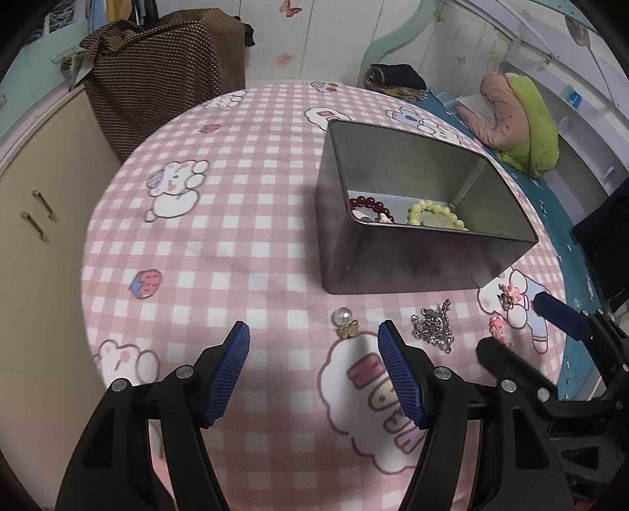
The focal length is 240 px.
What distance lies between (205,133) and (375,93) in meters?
0.325

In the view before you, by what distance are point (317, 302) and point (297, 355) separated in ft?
0.116

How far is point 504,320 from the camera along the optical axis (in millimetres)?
158

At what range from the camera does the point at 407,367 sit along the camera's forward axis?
81 millimetres

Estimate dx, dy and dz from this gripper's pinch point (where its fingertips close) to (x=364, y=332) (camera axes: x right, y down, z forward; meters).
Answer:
(0.030, 0.007, 0.012)

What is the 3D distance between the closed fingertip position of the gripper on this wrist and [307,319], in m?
0.014

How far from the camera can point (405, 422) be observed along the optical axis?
0.115 meters

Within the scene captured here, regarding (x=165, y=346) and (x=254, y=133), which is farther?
(x=254, y=133)

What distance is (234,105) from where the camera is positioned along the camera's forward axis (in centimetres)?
27.9

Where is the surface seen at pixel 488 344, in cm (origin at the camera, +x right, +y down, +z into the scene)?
(8.9, 4.2, 9.7)

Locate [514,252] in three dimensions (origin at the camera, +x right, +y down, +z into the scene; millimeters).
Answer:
(134, -7, 123)

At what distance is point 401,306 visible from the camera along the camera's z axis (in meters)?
0.155

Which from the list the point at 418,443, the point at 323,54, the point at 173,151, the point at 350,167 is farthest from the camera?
the point at 323,54

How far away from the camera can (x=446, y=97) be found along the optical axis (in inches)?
49.04

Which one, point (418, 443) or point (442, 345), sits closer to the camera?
point (418, 443)

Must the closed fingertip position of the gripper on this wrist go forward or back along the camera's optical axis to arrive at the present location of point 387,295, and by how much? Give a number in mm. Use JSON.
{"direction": "forward", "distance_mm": 27}

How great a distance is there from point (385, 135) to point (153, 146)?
258 mm

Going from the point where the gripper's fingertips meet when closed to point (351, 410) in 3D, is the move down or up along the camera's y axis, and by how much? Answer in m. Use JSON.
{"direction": "down", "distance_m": 0.047}

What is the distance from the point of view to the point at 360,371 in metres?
0.130

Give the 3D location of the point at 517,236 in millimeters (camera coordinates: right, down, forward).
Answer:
(151, -20, 136)

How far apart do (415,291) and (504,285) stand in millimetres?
107

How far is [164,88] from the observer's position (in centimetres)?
50.2

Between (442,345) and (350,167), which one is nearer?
(442,345)

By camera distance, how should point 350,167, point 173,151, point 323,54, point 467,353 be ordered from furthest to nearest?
1. point 323,54
2. point 173,151
3. point 350,167
4. point 467,353

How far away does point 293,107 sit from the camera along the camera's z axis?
28.6cm

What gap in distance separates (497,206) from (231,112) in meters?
0.325

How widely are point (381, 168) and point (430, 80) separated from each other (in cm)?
182.0
